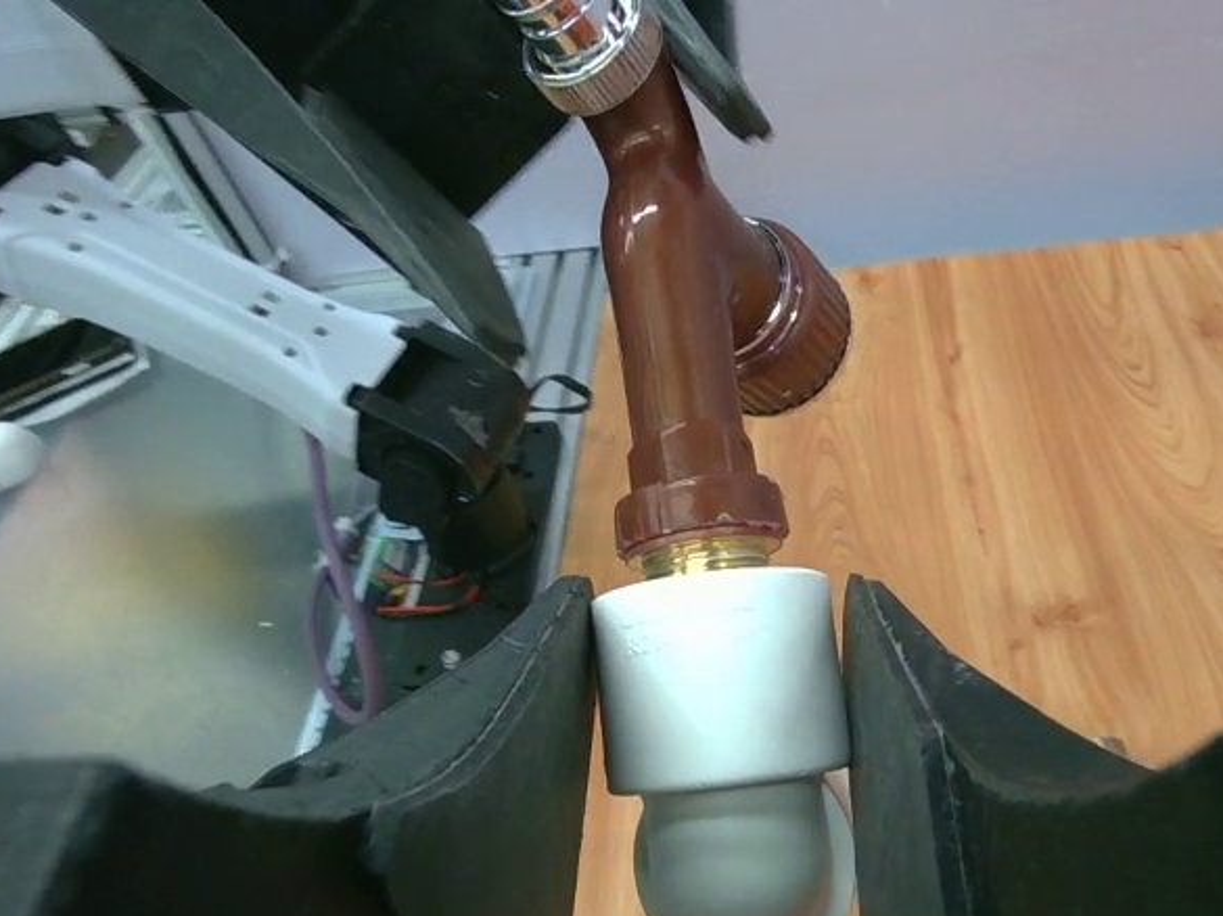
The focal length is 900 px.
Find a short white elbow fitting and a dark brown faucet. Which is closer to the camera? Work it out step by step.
Short white elbow fitting: pixel (720, 668), depth ~ 12.0 cm
Dark brown faucet: pixel (732, 314), depth ~ 15.9 cm
Compare the depths: 12.0 < 15.9
Answer: short white elbow fitting
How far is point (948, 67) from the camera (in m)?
0.63
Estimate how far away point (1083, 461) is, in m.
0.54
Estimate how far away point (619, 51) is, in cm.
13.9
